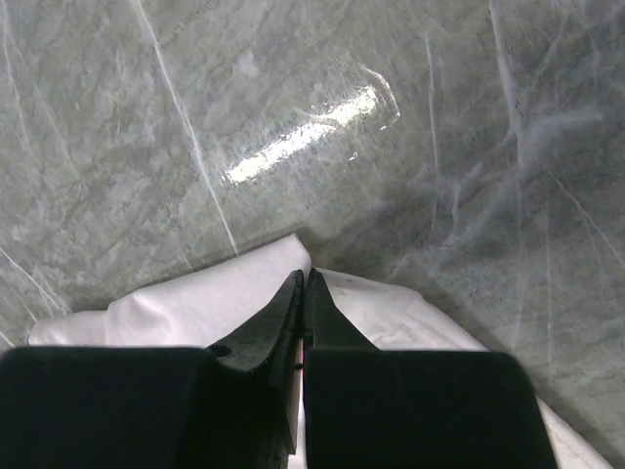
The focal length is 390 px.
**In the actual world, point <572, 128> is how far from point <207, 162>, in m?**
0.130 meters

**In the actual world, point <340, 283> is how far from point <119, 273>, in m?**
0.133 meters

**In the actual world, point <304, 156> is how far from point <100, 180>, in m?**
0.110 meters

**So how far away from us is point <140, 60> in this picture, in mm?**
148 millimeters

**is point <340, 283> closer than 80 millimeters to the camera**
No

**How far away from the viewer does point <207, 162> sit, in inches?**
6.3 inches

